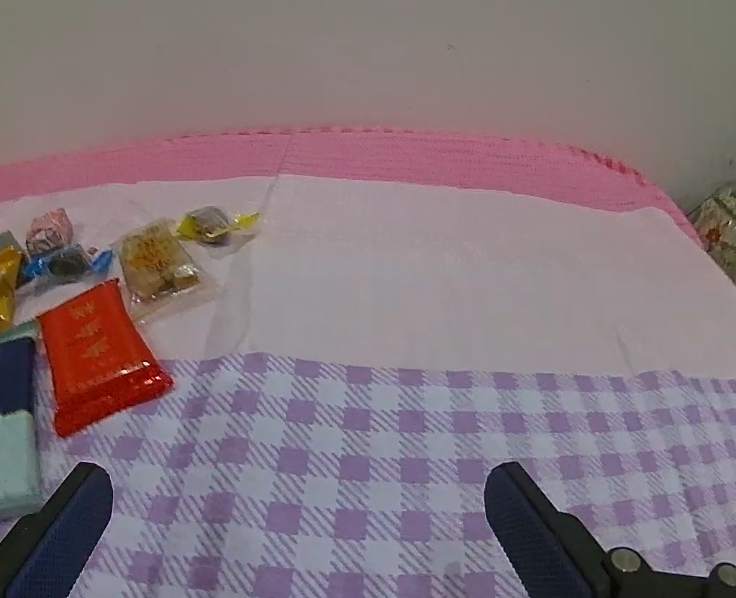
**Question:** What distance is the surface at (516,139) from the camera at?
**Answer:** 54.8 cm

**Question:** Is the camera more than 82 cm away from the surface at (545,77)? (yes/no)
**Answer:** no

**Question:** How distant is the surface at (294,135) from the surface at (516,139)?
**Answer:** 29.0 cm

**Question:** How far away from the viewer does the surface at (294,135) sit?
**Answer:** 50.7 cm

